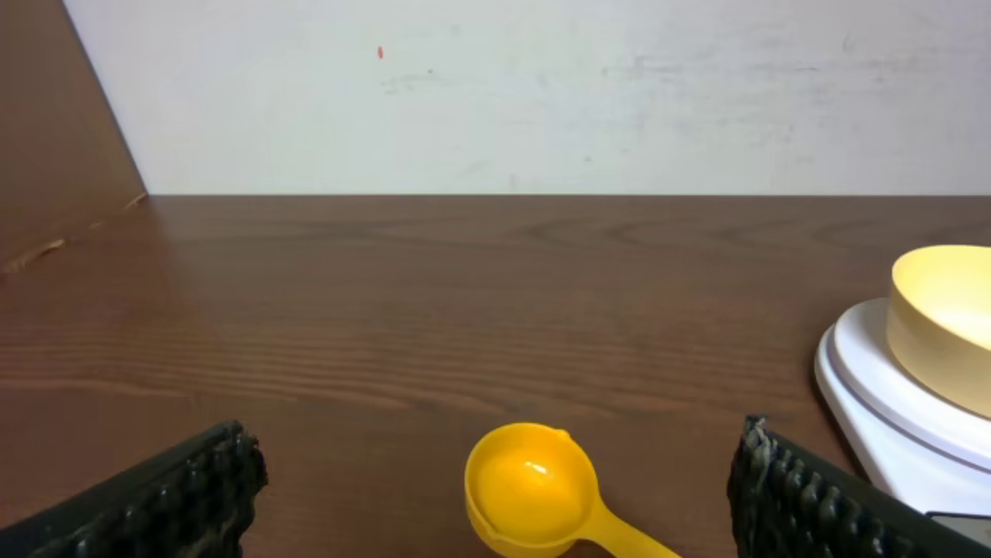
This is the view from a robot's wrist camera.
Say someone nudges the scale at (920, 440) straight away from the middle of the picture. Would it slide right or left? right
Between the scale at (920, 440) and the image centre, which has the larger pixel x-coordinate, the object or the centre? the object
